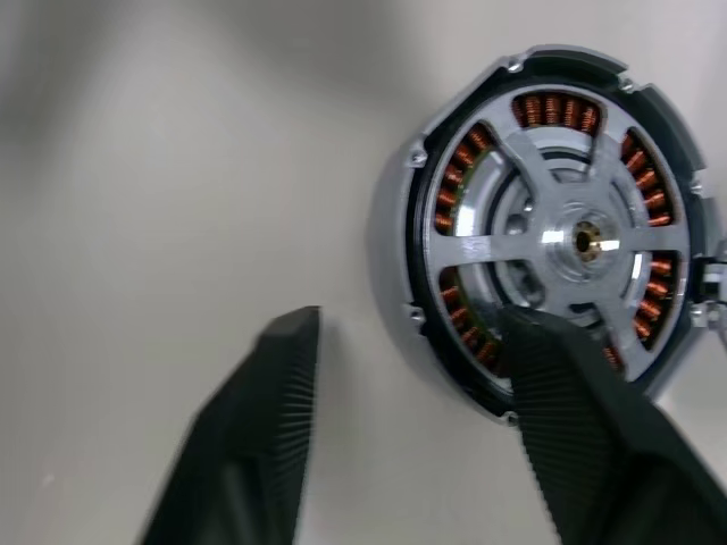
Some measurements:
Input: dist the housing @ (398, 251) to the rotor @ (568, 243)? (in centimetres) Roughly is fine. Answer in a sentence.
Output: The distance is about 4 cm.
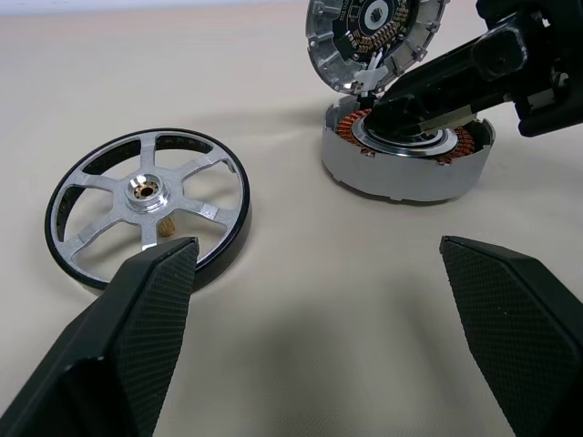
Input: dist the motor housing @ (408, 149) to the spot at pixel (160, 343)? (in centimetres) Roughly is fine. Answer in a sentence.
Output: The distance is about 15 cm.
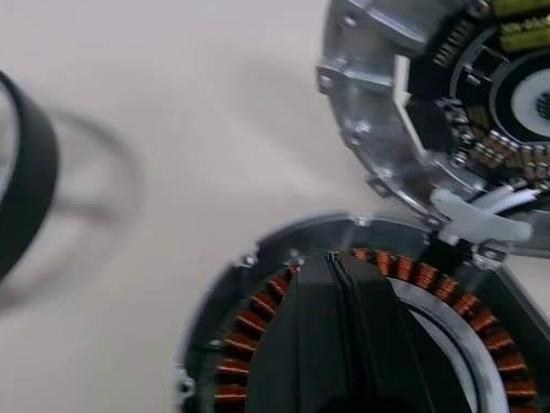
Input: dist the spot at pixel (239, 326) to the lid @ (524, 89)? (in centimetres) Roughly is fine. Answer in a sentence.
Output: The distance is about 8 cm.
